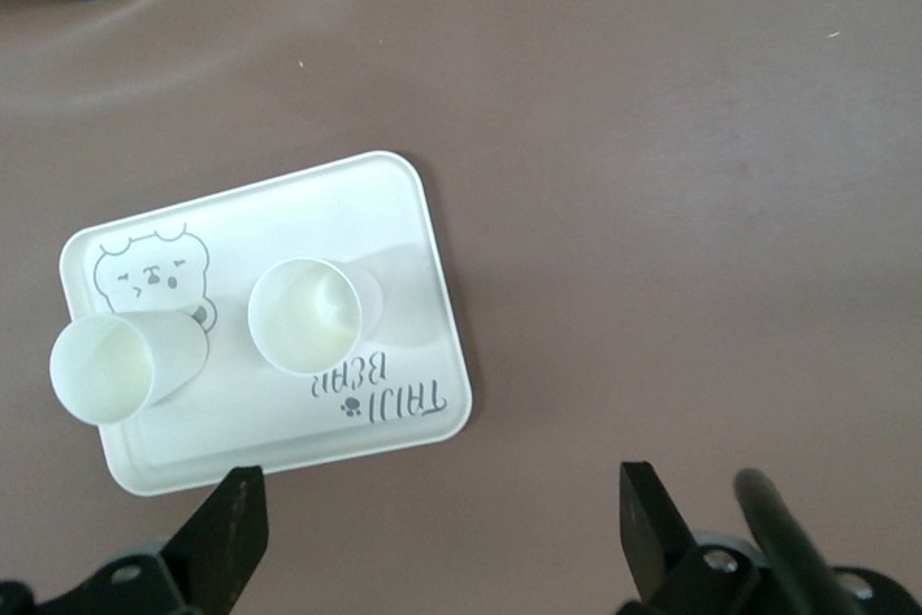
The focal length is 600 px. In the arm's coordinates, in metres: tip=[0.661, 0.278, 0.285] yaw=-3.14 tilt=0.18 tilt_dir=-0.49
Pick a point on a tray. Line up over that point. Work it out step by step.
Tray: pixel (193, 258)
Spot straight below the gripper: (523, 321)
Gap right in the picture: about -0.263 m
Gap up in the picture: about 0.048 m
Picture right, in the arm's axes = (cos(yaw), sin(yaw)) = (cos(-3.14), sin(-3.14)) = (-1.000, -0.002)
Picture up, in the arm's axes = (-sin(yaw), cos(yaw)) = (0.002, -1.000)
Move = gap right * picture right + gap up * picture up = -0.263 * (-1.000, -0.002) + 0.048 * (0.002, -1.000) = (0.263, -0.047) m
New position = tip + move = (0.661, 0.278) + (0.263, -0.047) = (0.924, 0.231) m
Length of the move = sqrt(0.263^2 + (-0.047)^2) = 0.267 m
Lined up before the move (within 0.02 m)? 0.267 >= 0.02, so no
